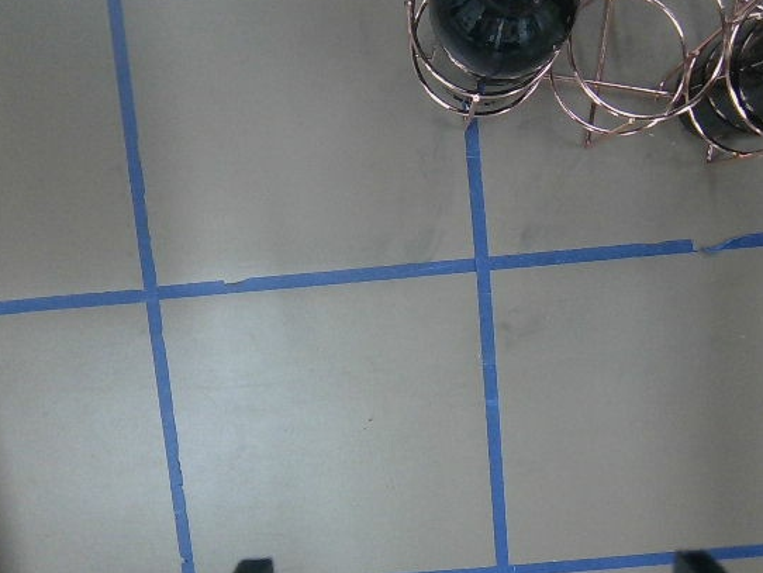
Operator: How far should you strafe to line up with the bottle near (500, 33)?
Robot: 0.9 inches to the right
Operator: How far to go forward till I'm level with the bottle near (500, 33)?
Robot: roughly 5.8 inches
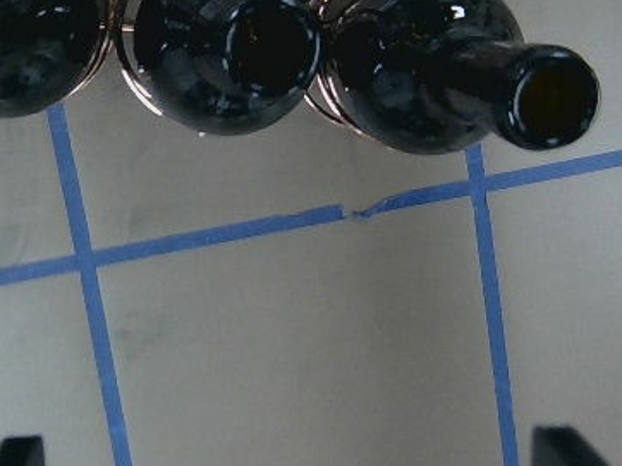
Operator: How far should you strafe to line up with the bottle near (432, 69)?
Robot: 2.3 inches to the right
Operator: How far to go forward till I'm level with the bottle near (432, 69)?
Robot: roughly 4.7 inches
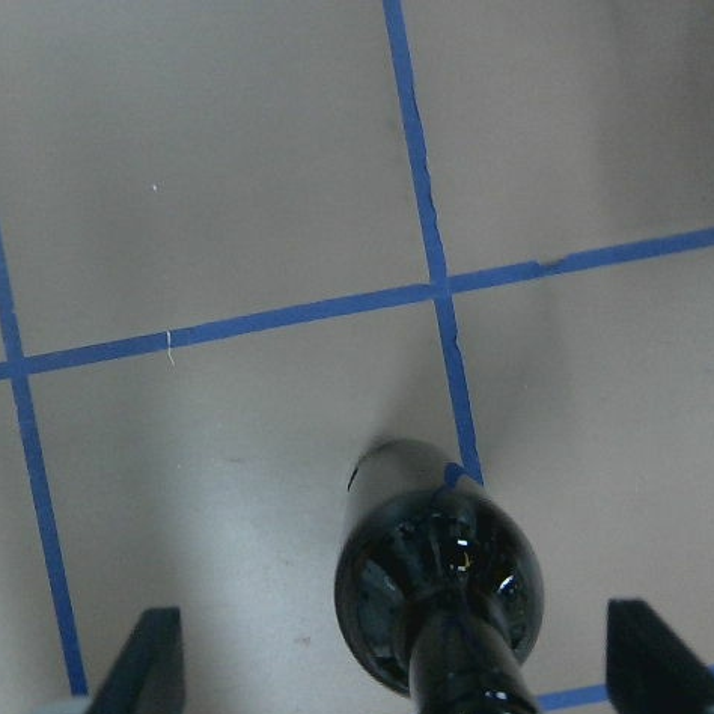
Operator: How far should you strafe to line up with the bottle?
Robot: 0.7 inches to the right
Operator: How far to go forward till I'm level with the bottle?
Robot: roughly 2.2 inches
